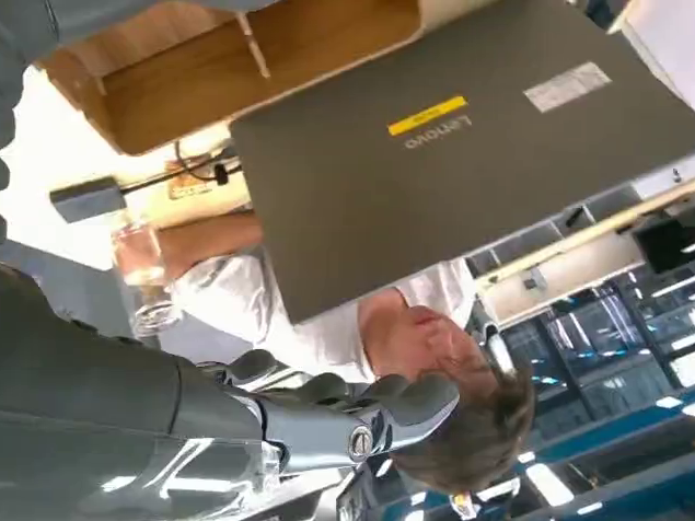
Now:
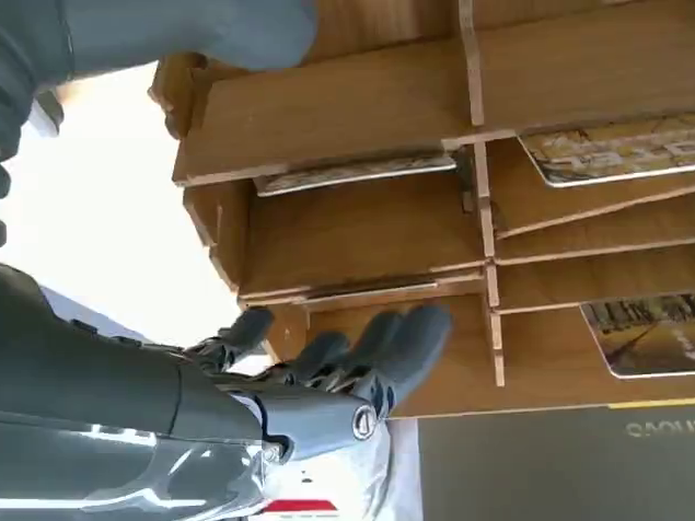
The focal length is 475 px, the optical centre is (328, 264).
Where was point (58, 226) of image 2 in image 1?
out of view
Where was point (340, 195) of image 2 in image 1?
out of view
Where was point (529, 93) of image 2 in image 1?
out of view
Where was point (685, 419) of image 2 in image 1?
[441, 123]
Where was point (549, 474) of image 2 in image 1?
[357, 195]
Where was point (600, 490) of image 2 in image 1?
[393, 191]
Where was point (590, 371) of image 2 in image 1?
[330, 48]
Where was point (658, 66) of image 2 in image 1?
out of view
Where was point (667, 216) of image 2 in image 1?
out of view
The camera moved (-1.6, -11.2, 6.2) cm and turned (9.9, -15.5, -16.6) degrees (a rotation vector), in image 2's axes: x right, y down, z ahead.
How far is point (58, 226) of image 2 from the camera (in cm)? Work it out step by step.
Same point in image 1: out of view, so can't triangulate
Depth: about 33.7 cm
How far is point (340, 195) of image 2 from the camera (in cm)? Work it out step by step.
Same point in image 1: out of view, so can't triangulate
Depth: about 21.7 cm
